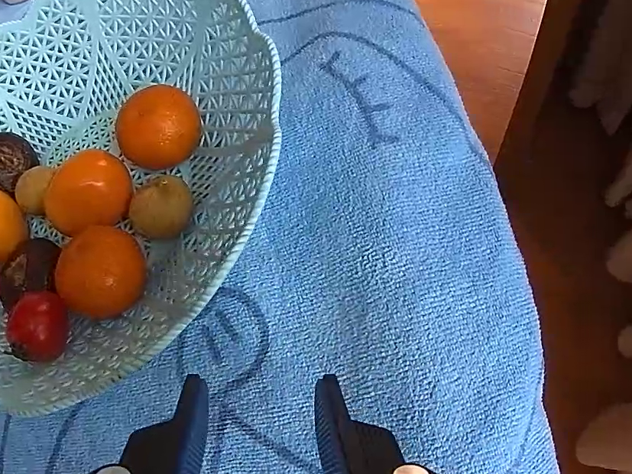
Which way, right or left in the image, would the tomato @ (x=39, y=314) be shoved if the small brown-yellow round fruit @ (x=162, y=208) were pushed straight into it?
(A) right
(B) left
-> B
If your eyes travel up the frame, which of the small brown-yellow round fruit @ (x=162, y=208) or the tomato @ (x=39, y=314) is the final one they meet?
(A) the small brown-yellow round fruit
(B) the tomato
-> A
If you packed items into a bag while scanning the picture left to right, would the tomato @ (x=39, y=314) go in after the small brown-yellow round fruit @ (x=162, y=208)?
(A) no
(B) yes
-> A
